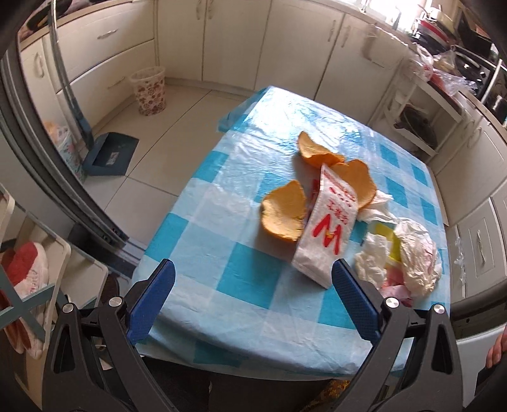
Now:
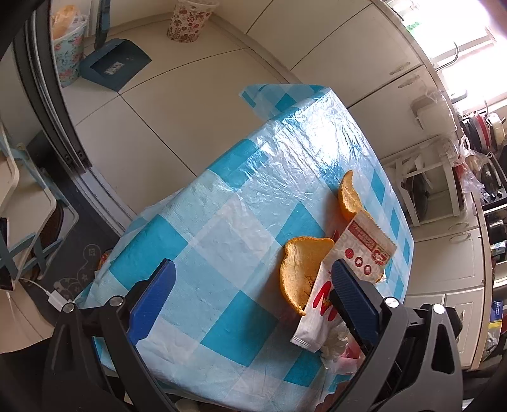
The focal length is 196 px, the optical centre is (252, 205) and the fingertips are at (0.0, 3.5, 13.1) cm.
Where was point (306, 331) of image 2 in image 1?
[307, 257]
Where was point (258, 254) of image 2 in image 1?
[242, 214]
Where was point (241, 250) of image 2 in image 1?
[228, 215]
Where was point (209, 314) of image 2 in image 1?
[217, 264]
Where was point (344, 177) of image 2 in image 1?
[300, 139]
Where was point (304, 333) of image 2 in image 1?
[305, 259]
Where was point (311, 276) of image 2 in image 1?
[298, 216]
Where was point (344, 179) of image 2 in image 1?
[301, 140]
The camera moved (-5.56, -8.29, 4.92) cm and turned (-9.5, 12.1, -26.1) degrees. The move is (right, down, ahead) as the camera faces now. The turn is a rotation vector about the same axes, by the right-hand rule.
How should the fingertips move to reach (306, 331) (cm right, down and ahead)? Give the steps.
Same point in image 1: (307, 257)
Lens distortion: too large to triangulate
Depth by eye ~ 13.7 cm
Right of the camera ~ 4.6 cm
Down from the camera ~ 10.7 cm
From the fingertips = (right, down, depth) - fingertips = (4.6, 10.7, 13.7) - (0.0, 3.5, 13.1) = (4.6, 7.2, 0.6) cm
Between the fingers? no
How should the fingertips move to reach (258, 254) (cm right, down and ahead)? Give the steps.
Same point in image 1: (242, 214)
Lens distortion: small
Corrected for the turn = (242, 214) rotated by (9.5, -12.1, 26.1) degrees = (205, 167)
Shift in y = 167 - 254 = -87 px
Pixels from centre = 167 - 205 = -38 px
Depth = (focal length * move down - pixels from centre * move ahead) / shift = (196 * (-8.29) - (-38) * 4.92) / (-87) = (-1624.84 - (-186.96)) / (-87) = -1437.88 / (-87) = 16.5 cm
Right of the camera = (x - centre x) * depth / focal length = (258 - 252) * 16.5 / 196 = 0.5 cm
Down from the camera = (y - centre y) * depth / focal length = (254 - 205) * 16.5 / 196 = 4.1 cm
From the fingertips = (right, down, depth) - fingertips = (0.5, 4.1, 16.5) - (0.0, 3.5, 13.1) = (0.5, 0.6, 3.4) cm
Between the fingers? no
